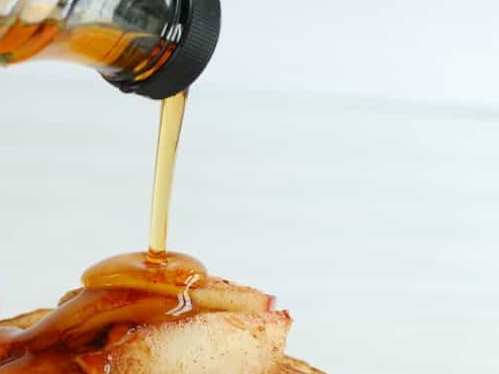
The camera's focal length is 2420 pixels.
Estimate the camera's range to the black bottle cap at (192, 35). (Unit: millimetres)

507 millimetres

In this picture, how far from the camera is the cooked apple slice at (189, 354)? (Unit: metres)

0.522 metres

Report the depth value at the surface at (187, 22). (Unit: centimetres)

50.8 centimetres

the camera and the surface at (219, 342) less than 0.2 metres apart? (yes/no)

no

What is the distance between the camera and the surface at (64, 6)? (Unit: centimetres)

50.4 centimetres

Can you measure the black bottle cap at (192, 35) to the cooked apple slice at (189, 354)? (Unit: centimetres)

7.0 centimetres

